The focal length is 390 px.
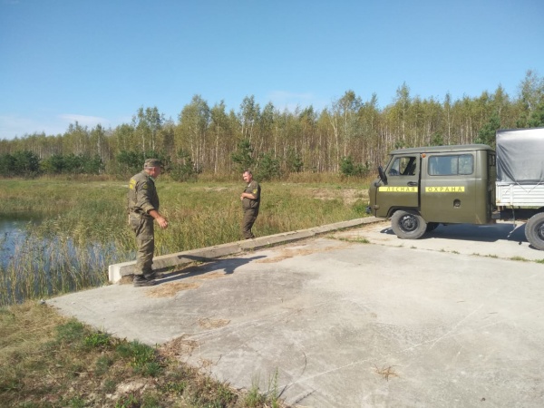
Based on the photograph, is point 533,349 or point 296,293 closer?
point 533,349

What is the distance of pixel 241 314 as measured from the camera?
15.0 feet

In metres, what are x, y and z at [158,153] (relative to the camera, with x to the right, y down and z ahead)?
(-12.17, -5.38, 41.62)

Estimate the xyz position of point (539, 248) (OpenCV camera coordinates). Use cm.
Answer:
(532, 89, 776)

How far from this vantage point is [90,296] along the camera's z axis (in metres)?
5.42

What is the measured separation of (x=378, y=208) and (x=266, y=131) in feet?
136

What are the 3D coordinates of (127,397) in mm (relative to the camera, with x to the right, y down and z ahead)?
(-1107, 1481, 2979)

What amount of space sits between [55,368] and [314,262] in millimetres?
4580

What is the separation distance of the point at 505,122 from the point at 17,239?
4374cm

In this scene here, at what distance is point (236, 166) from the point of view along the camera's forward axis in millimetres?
37438

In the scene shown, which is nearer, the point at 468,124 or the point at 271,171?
the point at 271,171

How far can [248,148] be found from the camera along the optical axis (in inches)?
1404

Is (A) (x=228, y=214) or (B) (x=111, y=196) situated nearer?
(A) (x=228, y=214)

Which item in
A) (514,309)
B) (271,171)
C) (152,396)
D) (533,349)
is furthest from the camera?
(271,171)

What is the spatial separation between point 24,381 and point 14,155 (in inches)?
2271

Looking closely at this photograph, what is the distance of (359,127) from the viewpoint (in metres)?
41.0

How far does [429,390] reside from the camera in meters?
3.04

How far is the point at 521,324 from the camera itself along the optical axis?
428 centimetres

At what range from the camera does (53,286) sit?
24.3 ft

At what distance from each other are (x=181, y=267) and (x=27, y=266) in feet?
11.6

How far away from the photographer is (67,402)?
9.53 ft

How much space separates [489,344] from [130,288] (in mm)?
4620

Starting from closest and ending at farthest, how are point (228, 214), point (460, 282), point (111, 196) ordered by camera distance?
1. point (460, 282)
2. point (228, 214)
3. point (111, 196)
